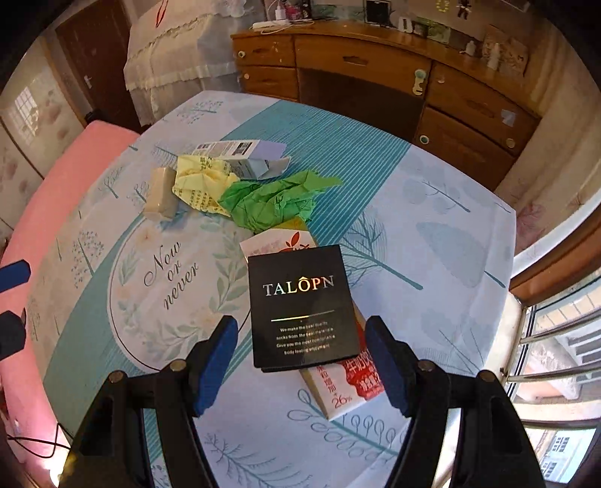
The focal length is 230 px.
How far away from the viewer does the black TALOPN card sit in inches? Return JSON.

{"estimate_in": 5.1}

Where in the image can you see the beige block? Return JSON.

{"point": [159, 196]}

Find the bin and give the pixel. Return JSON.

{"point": null}

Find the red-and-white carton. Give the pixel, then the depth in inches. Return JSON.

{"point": [345, 386], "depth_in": 4.6}

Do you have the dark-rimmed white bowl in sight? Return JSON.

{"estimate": false}

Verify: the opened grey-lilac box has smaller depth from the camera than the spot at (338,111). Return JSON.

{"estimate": true}

